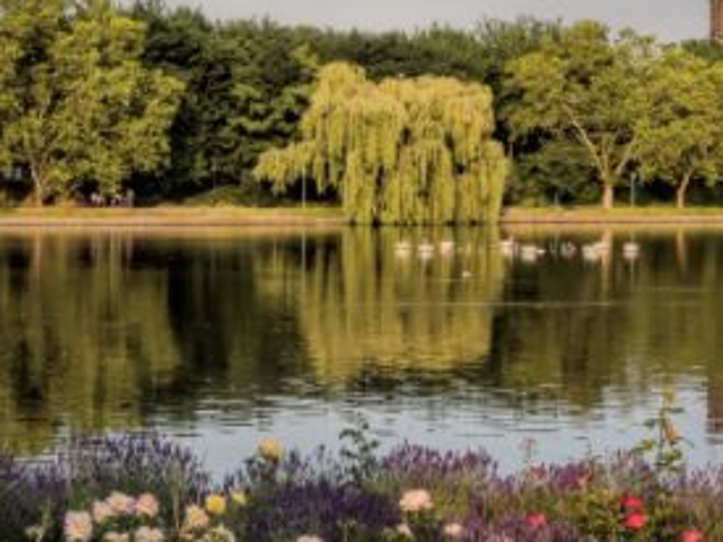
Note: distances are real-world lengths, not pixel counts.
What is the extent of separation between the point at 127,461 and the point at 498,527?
2.55 meters

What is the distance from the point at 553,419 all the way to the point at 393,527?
1114 cm

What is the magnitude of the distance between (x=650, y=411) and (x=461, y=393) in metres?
1.93

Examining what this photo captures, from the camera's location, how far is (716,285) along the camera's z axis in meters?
41.6

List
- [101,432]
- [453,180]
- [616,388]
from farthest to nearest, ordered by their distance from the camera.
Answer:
[453,180] > [616,388] > [101,432]

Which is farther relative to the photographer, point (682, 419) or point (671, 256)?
point (671, 256)

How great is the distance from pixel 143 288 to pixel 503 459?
22.3m

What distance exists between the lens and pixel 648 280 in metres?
43.6

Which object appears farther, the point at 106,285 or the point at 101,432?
the point at 106,285

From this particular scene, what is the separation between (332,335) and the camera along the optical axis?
2797 centimetres

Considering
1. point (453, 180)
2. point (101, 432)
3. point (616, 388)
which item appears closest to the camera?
point (101, 432)

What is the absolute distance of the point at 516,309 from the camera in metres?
34.1

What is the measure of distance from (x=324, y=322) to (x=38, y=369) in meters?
8.20

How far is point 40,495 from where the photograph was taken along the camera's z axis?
29.4ft

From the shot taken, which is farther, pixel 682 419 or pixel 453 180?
pixel 453 180

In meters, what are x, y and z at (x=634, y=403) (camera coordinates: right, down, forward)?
(2.59, 1.28, 20.70)

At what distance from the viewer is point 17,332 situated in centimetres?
2734

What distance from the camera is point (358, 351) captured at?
2574 centimetres

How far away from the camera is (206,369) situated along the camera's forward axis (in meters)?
22.9

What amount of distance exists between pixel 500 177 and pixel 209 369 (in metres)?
58.0

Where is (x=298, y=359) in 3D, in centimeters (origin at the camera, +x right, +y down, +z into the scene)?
(-74, 103, 2447)

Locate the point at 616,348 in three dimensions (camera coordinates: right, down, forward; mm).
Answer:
(3154, 978, 26969)

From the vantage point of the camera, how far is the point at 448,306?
34.4m
